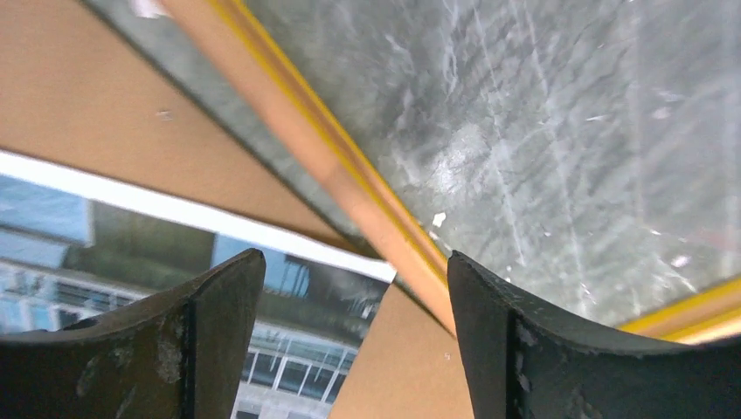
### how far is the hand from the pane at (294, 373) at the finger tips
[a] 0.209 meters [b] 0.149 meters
b

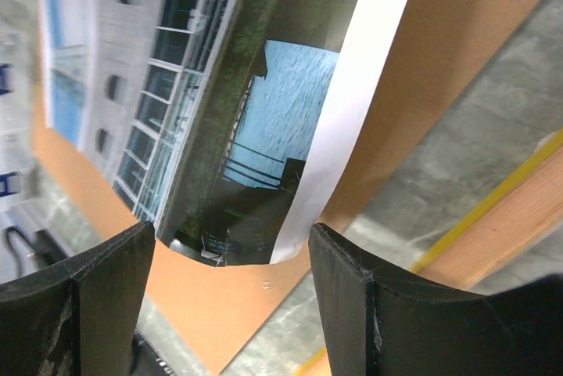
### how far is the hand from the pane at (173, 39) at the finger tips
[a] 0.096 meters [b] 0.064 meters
a

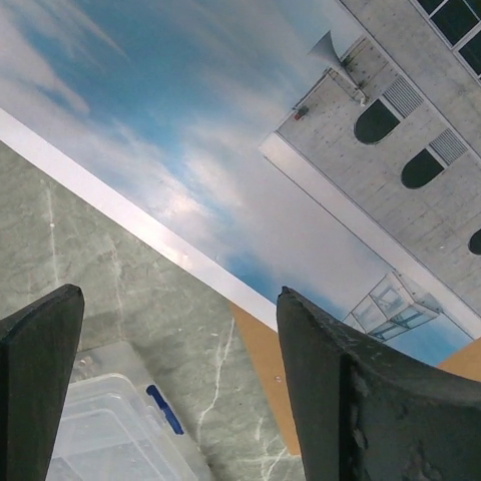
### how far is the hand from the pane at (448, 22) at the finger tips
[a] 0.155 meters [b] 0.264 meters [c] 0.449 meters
a

